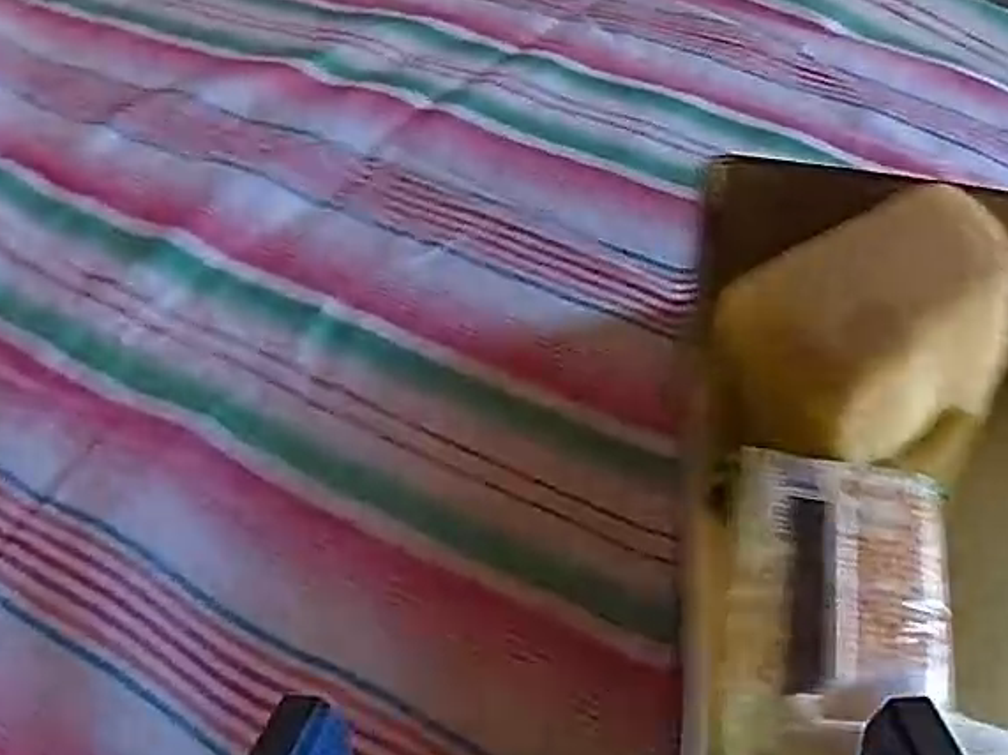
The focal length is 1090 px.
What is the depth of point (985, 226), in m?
0.284
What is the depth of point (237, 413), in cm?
28.6
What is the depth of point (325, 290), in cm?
32.7
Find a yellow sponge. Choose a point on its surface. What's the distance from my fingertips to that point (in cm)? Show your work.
Where the fingertips would meet: at (599, 709), depth ≈ 13.1 cm
Yellow sponge: at (876, 330), depth ≈ 26.7 cm
Ahead = object depth − fingertip depth = 26.7 − 13.1 = 13.6 cm
Right of the fingertips ≈ 6.9 cm
Down from the fingertips ≈ -5.9 cm
Straight-line distance = √(ahead² + right² + down²) = √(13.6² + 6.9² + (-5.9)²) = 16.4 cm
